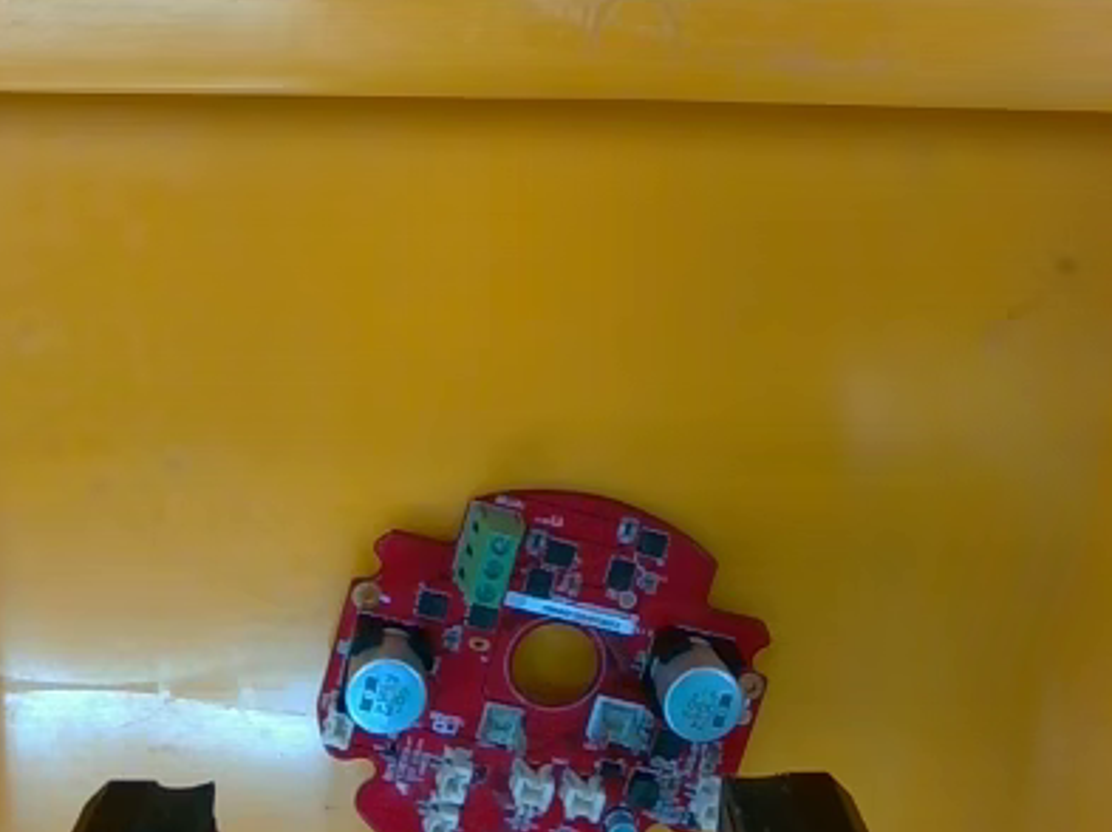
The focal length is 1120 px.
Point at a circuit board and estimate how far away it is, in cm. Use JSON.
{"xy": [539, 694], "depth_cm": 23.7}
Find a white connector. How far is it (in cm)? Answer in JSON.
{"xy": [578, 802], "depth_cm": 23.2}
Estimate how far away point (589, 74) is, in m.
0.142
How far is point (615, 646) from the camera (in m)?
0.234
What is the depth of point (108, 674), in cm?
24.2
